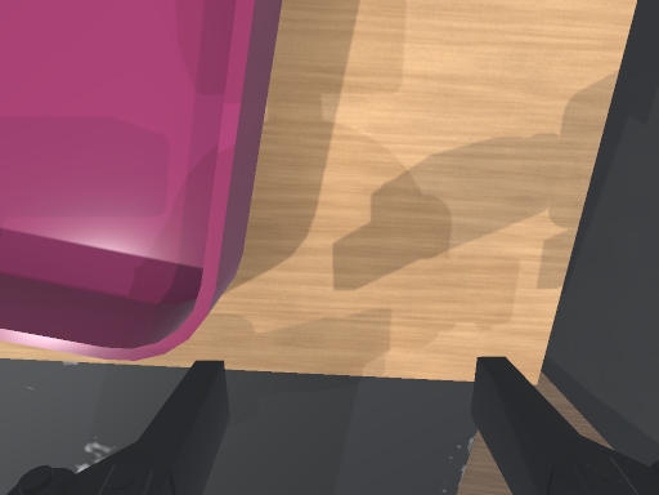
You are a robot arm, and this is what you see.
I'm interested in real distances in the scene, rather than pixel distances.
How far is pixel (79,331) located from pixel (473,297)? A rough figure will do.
About 14 cm.
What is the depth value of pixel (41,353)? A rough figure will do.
Estimated at 15 cm.
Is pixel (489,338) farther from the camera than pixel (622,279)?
No.
